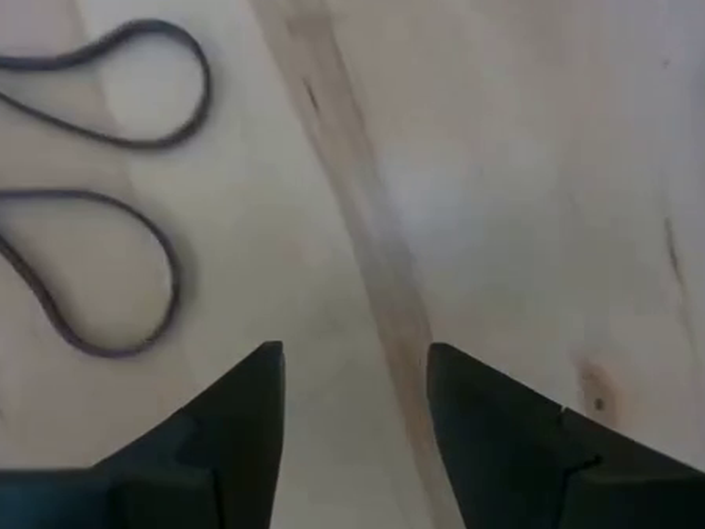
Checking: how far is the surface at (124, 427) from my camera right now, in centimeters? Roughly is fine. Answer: approx. 11 centimeters
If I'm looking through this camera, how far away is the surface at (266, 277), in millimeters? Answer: approx. 116 millimeters
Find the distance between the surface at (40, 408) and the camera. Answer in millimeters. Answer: approx. 109 millimeters
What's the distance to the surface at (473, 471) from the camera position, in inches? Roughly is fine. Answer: approx. 3 inches
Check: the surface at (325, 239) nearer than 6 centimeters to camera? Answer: no
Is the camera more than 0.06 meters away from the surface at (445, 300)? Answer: yes
